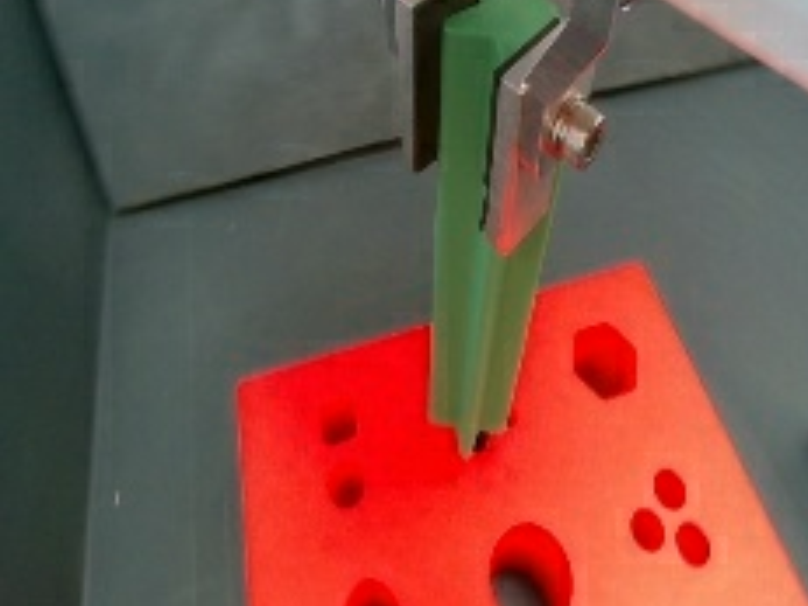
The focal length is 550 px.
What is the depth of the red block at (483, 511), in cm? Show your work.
Physical size ≈ 23.4 cm
Endpoints: (248, 523), (758, 498)
Size in pixels = √((758 − 248)² + (523 − 498)²) = 511 px
Depth = focal length × physical size / size in pixels = 550 × 23.4 / 511 = 25.2 cm
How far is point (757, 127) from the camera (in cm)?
45.2
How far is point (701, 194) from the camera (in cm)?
41.4
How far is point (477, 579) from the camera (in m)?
0.234
